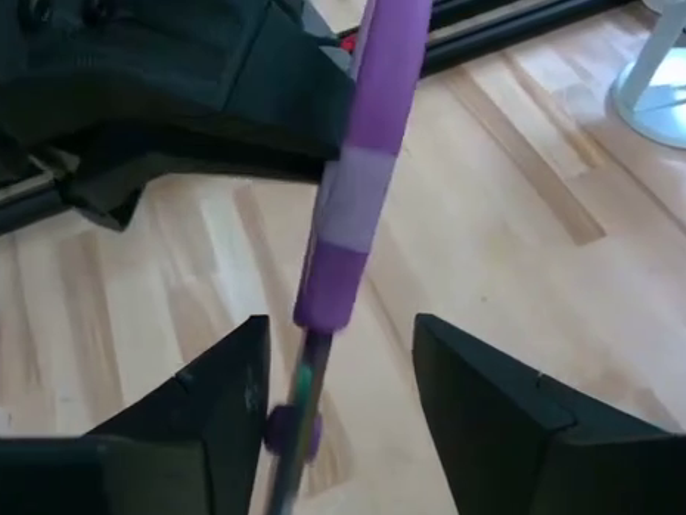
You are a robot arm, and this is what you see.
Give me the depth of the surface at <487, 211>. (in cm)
Around 37 cm

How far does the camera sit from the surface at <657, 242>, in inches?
Around 14 in

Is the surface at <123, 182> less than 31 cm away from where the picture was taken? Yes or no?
Yes

